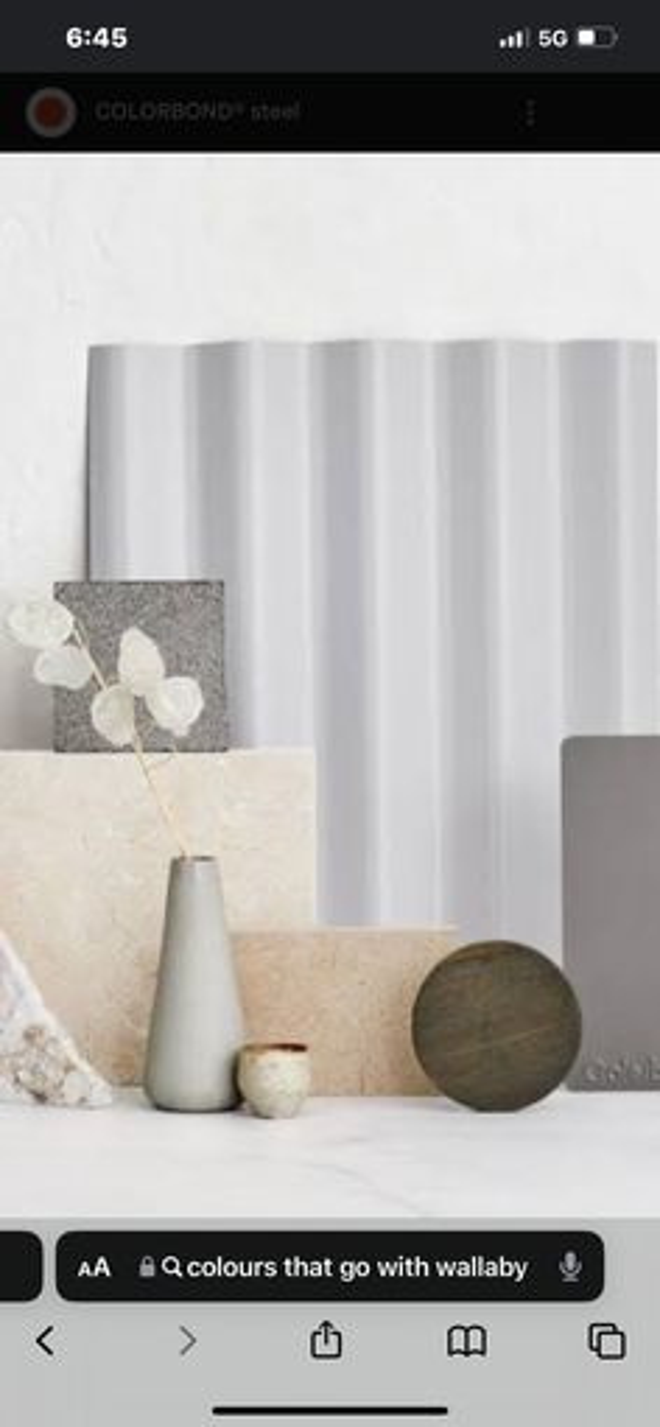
Judging by the image, how wide do you think the grey speckled terrazzo tile seen at [177, 642] is?
Answer:
Approximately 0.11 metres.
Edge to edge, how wide is the round wooden disc?
Answer:
Approximately 0.10 metres.
I'm wondering whether the grey ceramic vase seen at [194, 997] is less wide than 0.02 metres. True or false?
Answer:
false
How far into the scene is the grey speckled terrazzo tile seen at [177, 642], counting from the camera?
Answer:
Close to 1.93 metres.
Tell me the actual length of the grey ceramic vase seen at [194, 997].
Answer:
Looks like 0.15 metres.
What depth does the camera see the grey ceramic vase seen at [194, 997] at?
Answer:
Around 1.84 metres.
Looking at this photo, what's the depth of the round wooden disc?
Answer:
About 1.83 metres.
